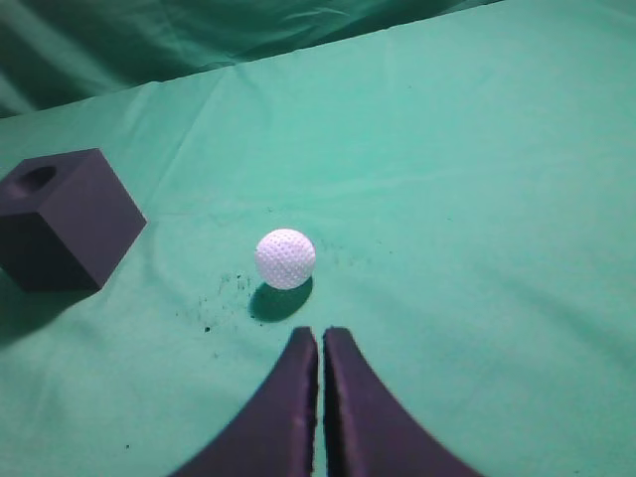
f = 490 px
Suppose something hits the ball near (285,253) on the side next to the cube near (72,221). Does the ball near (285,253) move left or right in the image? right
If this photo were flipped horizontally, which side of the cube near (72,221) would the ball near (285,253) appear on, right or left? left
